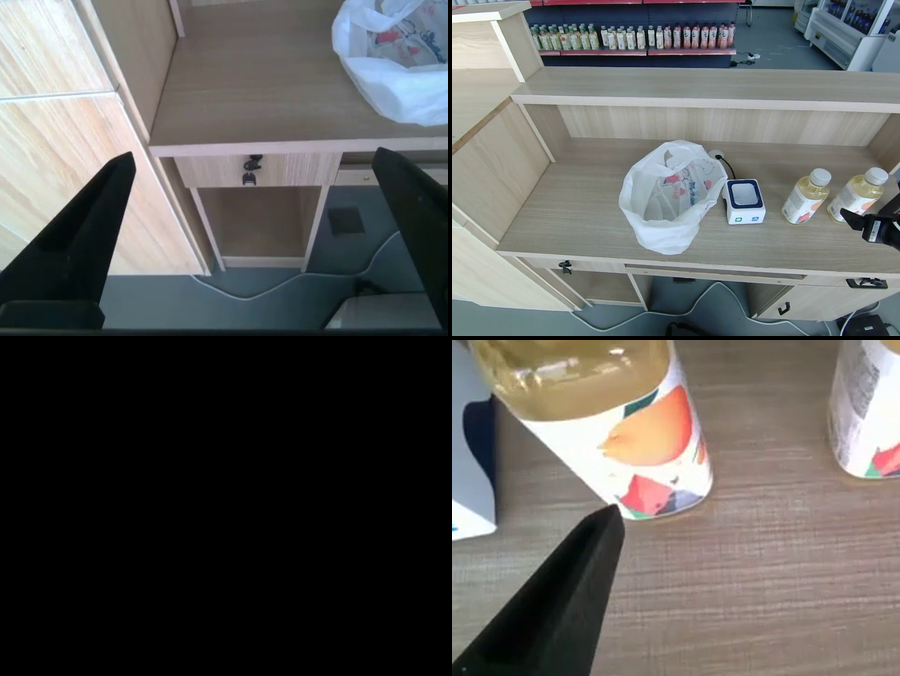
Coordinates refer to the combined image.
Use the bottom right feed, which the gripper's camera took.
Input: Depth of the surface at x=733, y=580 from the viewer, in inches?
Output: Approximately 10.6 in.
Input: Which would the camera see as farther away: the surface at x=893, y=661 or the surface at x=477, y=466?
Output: The surface at x=477, y=466.
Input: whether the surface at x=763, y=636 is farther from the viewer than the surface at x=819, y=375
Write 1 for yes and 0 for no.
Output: 0
